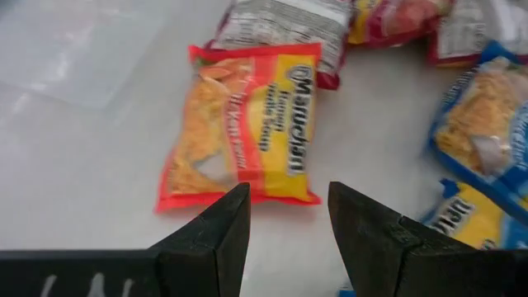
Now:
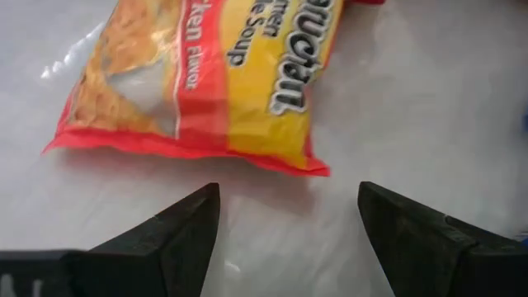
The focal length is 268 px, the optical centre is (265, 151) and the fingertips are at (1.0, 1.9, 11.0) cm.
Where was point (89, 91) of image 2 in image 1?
[180, 173]
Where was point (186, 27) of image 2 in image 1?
[227, 128]
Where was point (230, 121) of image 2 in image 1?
[265, 181]
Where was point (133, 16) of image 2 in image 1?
[196, 124]
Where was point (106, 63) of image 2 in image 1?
[188, 155]
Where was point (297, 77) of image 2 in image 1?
[297, 153]
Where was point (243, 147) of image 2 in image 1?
[273, 194]
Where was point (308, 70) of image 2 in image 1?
[303, 148]
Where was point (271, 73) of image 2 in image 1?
[283, 153]
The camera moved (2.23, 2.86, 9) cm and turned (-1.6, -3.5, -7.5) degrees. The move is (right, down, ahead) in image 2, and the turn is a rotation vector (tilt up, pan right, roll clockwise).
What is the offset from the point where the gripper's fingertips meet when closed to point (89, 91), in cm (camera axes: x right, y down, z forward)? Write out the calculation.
Same point in image 1: (180, 173)
Lens distortion: small
Without the rotation = (180, 173) rotated by (1.6, 3.5, 7.5) degrees = (196, 155)
Disparity in x = 196 - 89 = 107 px
Pixels from centre = 196 - 265 = -69 px
Depth = (focal length × move right - pixels from centre × move ahead) / disparity = (268 × 2.23 - (-69) × 9) / 107 = (597.64 - (-621)) / 107 = 1218.64 / 107 = 11.4 cm
Right of the camera = (x - centre x) × depth / focal length = (89 - 265) × 11.4 / 268 = -7.5 cm
Down from the camera = (y - centre y) × depth / focal length = (91 - 151) × 11.4 / 268 = -2.6 cm
From the fingertips = (right, down, depth) - fingertips = (-7.5, -2.6, 11.4) - (1.0, 1.9, 11.0) = (-8.5, -4.5, 0.4) cm
Is that point where the fingertips would close? no
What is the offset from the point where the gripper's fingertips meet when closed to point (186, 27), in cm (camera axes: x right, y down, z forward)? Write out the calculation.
Same point in image 1: (227, 128)
Lens distortion: small
Without the rotation = (227, 128) rotated by (1.6, 3.5, 7.5) degrees = (247, 117)
Disparity in y = 117 - 27 = 90 px
Pixels from centre = 117 - 151 = -34 px
Depth = (focal length × move down - pixels from centre × move ahead) / disparity = (268 × 2.86 - (-34) × 9) / 90 = (766.48 - (-306)) / 90 = 1072.48 / 90 = 11.9 cm
Right of the camera = (x - centre x) × depth / focal length = (186 - 265) × 11.9 / 268 = -3.5 cm
Down from the camera = (y - centre y) × depth / focal length = (27 - 151) × 11.9 / 268 = -5.5 cm
From the fingertips = (right, down, depth) - fingertips = (-3.5, -5.5, 11.9) - (1.0, 1.9, 11.0) = (-4.5, -7.4, 0.9) cm
Is that point where the fingertips would close? no
